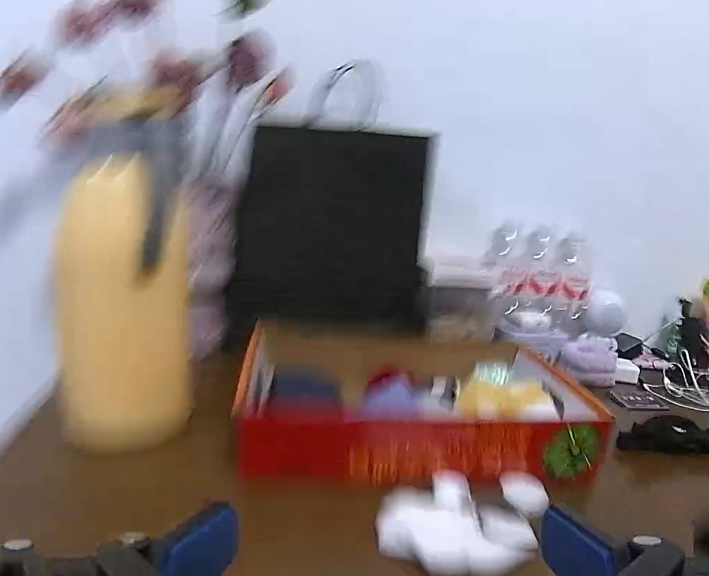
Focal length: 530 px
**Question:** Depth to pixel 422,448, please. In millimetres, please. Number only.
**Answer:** 400

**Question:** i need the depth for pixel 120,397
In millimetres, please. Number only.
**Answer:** 428

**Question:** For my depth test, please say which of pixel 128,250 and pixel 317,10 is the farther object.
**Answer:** pixel 317,10

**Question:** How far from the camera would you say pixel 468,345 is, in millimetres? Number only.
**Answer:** 636

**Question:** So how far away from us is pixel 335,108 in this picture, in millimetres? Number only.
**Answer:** 773

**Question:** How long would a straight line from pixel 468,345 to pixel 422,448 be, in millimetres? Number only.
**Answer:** 258

